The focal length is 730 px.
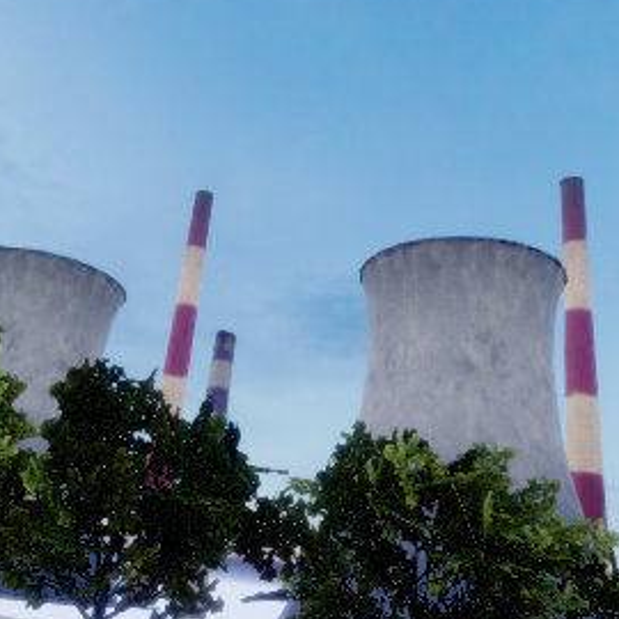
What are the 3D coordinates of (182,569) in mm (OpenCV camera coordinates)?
(-3128, 6231, 17342)

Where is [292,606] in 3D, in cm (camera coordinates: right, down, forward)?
(-227, 3082, 7653)

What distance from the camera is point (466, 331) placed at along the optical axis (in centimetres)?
8207

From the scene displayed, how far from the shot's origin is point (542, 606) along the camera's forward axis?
49.9 ft

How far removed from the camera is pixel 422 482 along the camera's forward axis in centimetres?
1554

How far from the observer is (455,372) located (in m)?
80.2

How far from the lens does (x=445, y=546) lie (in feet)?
52.2

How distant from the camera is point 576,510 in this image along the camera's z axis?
7816cm

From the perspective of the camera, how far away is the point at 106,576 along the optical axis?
1527 cm

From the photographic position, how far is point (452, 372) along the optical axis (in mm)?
80252

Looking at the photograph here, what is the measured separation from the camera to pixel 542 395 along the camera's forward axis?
82144mm
